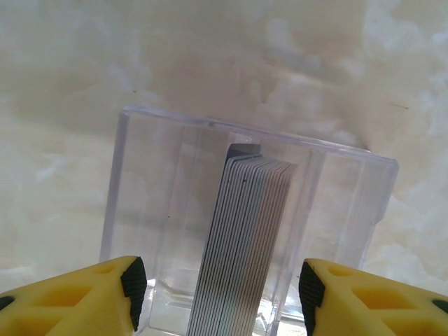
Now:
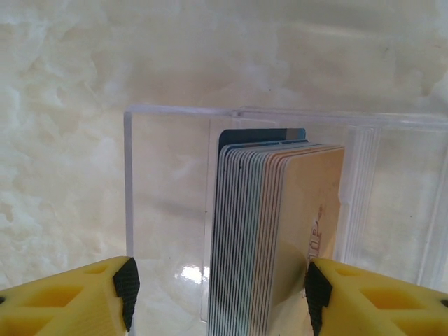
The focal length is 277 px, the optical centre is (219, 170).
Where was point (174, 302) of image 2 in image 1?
hidden
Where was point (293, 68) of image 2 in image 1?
[155, 73]
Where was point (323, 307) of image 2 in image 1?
on the gripper
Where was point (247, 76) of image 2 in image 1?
[112, 78]
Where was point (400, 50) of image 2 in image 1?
[242, 64]
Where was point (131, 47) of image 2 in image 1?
out of view
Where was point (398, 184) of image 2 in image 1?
hidden
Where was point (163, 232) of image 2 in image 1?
[29, 237]
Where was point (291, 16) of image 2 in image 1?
[151, 25]
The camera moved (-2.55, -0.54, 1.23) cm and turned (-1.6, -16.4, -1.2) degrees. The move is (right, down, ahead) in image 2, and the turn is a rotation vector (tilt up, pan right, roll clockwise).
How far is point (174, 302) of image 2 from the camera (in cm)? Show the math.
In image 1: hidden, so can't triangulate
Depth ≈ 16.9 cm
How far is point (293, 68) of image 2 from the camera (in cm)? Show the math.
In image 1: (155, 73)
Lens distortion: small
With the camera's turn undone = (155, 73) rotated by (1.6, 16.4, 1.2) degrees = (237, 66)
Shift in x = 237 - 293 = -56 px
Pixels from centre = 237 - 219 = 18 px
Depth = (focal length * move right - pixels from centre * move ahead) / shift = (277 * (-2.55) - 18 * 1.23) / (-56) = (-706.35 - 22.14) / (-56) = -728.49 / (-56) = 13.0 cm
